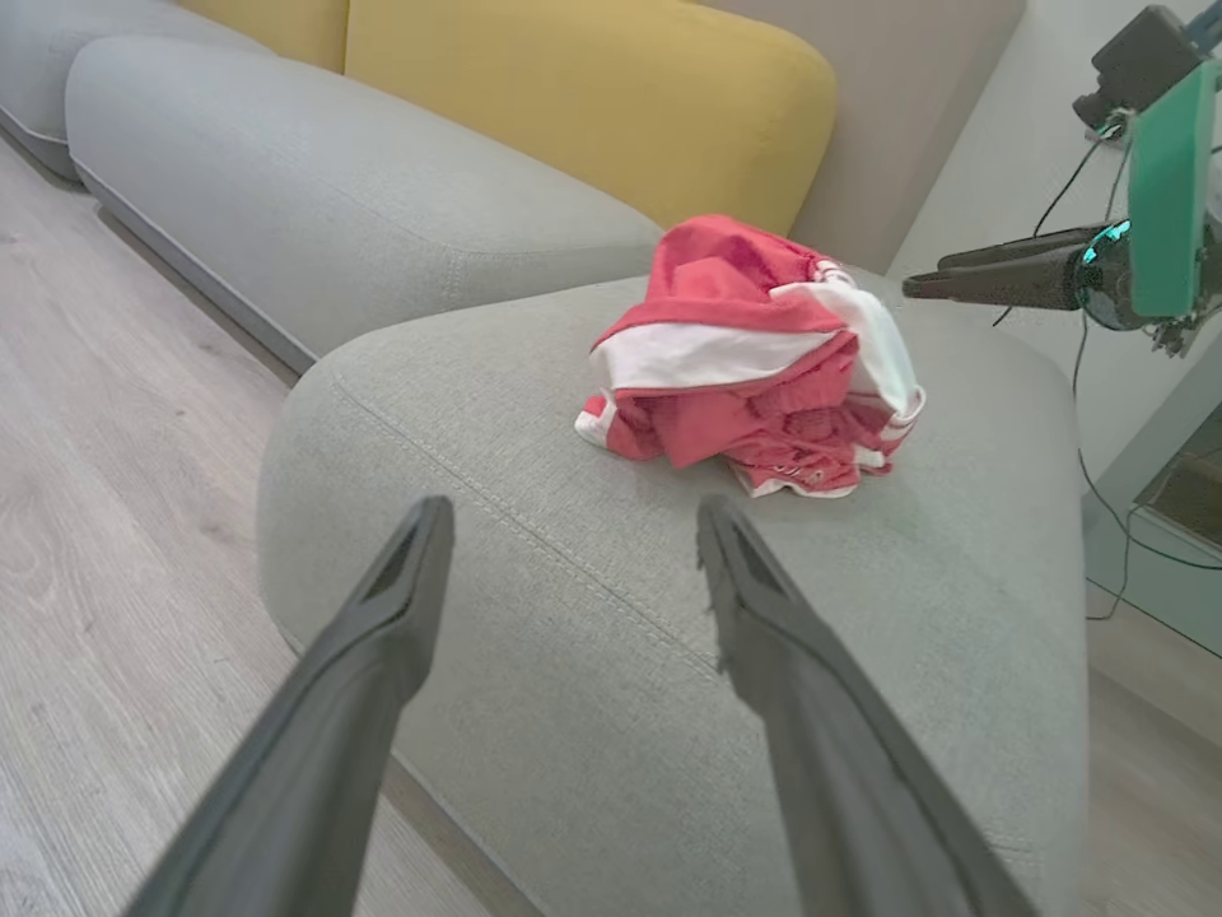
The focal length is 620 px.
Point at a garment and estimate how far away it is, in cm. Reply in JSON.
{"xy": [751, 364], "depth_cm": 31.7}
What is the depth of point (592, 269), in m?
0.843
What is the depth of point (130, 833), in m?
0.441
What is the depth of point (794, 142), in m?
1.041
